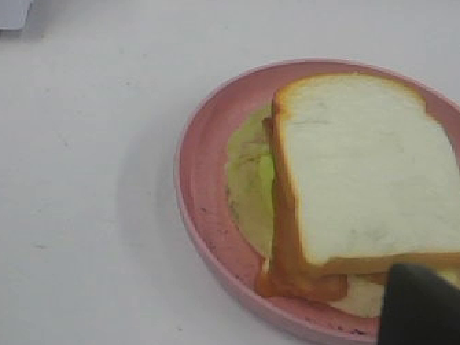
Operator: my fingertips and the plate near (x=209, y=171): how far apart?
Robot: Measured from the fingertips, the plate near (x=209, y=171) is 12 inches away.
